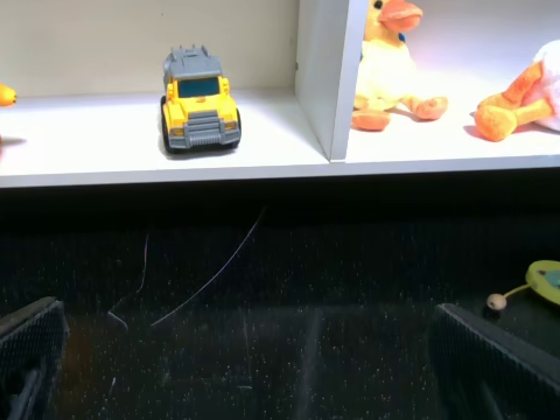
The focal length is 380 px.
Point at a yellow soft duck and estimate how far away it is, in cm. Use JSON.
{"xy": [387, 70], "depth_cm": 37.6}
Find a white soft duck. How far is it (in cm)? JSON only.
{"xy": [553, 97], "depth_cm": 33.7}
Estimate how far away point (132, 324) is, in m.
0.291
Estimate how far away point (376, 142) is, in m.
0.353
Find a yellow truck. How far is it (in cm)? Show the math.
Pixel: (201, 118)
Opposite edges: (161, 102), (229, 96)
Span in the image = √((229 − 161)² + (102 − 96)²) = 68 px
Physical span ≈ 6.0 cm
Depth = focal length × physical span / span in the image = 380 × 6.0 / 68 = 33.5 cm
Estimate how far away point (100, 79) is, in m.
0.458
